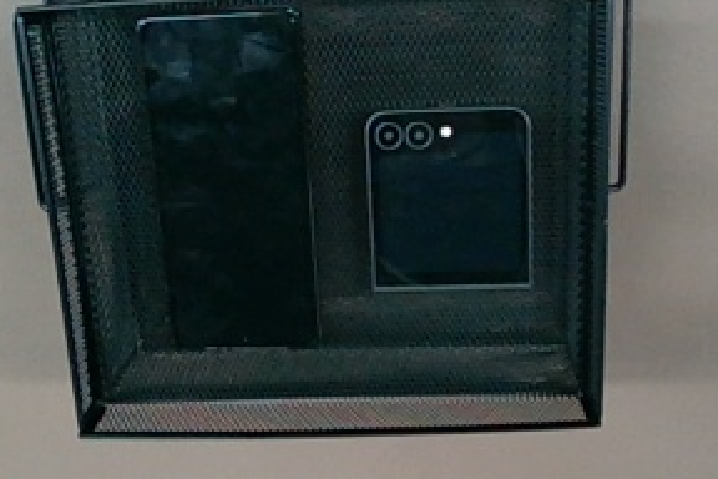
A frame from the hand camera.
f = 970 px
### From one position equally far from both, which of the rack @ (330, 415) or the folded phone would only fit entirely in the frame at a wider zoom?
The rack

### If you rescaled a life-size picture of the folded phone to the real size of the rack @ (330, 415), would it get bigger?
Yes

